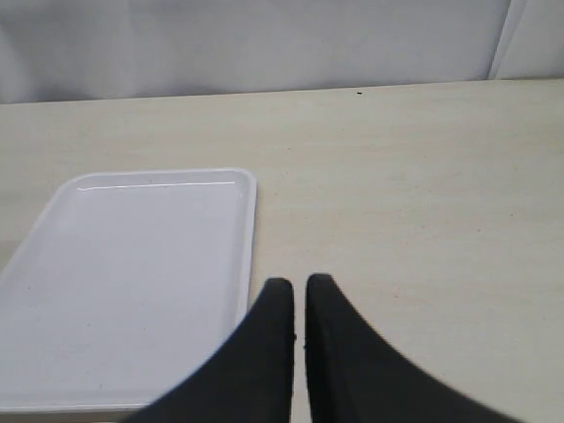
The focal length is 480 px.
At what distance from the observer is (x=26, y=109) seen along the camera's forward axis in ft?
2.246

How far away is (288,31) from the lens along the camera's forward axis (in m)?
0.642

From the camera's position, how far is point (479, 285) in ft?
1.220

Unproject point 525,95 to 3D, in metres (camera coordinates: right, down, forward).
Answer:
(0.319, -0.153, 0.642)

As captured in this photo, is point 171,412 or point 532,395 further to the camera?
point 532,395

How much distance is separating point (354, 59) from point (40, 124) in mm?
429

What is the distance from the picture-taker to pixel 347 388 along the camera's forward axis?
0.222 ft

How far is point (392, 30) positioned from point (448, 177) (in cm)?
25.5

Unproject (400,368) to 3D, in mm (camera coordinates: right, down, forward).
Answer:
(18, 24, 75)

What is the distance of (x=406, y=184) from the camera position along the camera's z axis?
48.4 centimetres

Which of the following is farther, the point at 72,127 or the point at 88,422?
the point at 72,127

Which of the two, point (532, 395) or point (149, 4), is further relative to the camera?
point (149, 4)

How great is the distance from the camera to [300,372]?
12.67 inches

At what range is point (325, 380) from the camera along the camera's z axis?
7.9cm

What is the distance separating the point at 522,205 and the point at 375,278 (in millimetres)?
172

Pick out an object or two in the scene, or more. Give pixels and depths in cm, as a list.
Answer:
- tray [123,277]: 39.6 cm

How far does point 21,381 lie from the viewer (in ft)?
1.054

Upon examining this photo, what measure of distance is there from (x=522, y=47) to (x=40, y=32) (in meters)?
0.638
